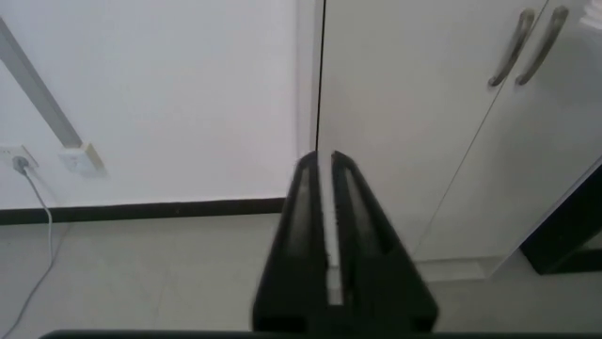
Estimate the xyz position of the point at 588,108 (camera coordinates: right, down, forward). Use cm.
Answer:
(48.3, -10.8, 49.5)

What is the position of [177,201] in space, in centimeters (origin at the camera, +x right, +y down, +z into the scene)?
(-39.3, 9.2, 98.6)

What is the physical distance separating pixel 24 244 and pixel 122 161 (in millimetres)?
458

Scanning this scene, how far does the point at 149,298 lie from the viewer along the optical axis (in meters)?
0.863

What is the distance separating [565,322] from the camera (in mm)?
859

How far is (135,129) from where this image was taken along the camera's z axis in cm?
79.0

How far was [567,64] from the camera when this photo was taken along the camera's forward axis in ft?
1.424

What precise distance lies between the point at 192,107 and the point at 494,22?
2.105 feet

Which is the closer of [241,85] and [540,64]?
[540,64]

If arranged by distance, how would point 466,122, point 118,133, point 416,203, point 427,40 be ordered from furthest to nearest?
point 118,133 → point 416,203 → point 466,122 → point 427,40

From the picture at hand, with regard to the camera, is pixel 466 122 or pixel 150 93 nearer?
pixel 466 122

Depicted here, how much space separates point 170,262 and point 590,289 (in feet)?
4.287

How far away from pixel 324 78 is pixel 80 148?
0.725 m

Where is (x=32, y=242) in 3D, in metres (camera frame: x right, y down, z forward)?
(-0.845, 0.219, 0.956)

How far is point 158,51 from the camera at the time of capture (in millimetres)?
664

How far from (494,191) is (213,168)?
0.717m

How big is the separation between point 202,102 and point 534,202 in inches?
31.62

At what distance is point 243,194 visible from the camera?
993 millimetres

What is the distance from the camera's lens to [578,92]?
1.545 feet

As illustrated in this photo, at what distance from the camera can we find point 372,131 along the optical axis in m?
0.483

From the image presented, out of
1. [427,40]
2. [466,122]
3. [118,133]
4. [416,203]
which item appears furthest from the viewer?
[118,133]

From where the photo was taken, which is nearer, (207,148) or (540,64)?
(540,64)

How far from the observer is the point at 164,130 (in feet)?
2.621
